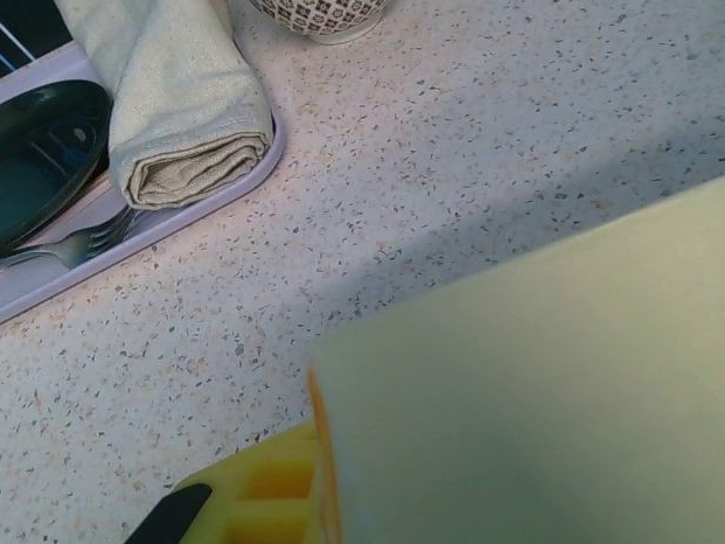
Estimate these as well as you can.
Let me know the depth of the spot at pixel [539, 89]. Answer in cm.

22.6 cm

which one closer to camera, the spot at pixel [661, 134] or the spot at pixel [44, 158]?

the spot at pixel [661, 134]

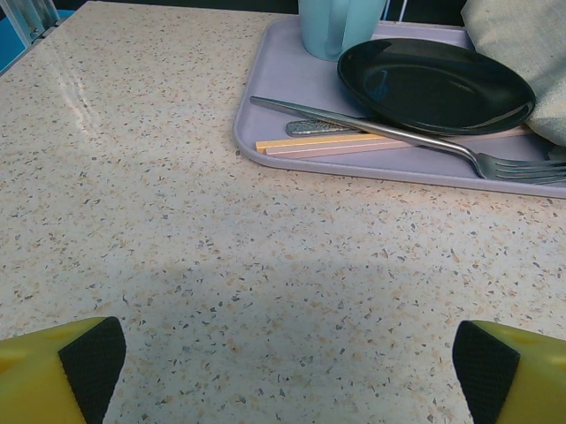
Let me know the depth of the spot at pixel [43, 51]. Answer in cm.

32.7 cm

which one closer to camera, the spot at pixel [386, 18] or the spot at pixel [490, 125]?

the spot at pixel [490, 125]

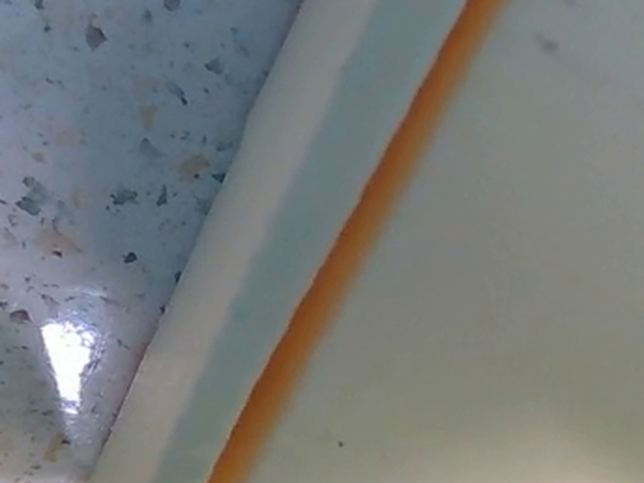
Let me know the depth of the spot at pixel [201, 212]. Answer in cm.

9.5 cm

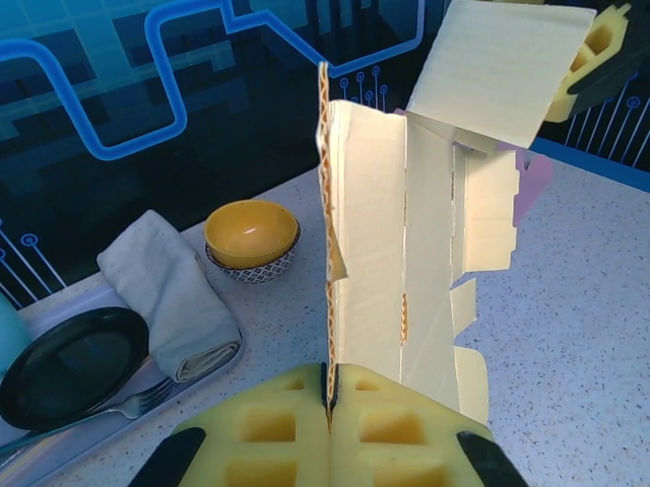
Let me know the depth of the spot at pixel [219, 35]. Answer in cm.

51.8 cm

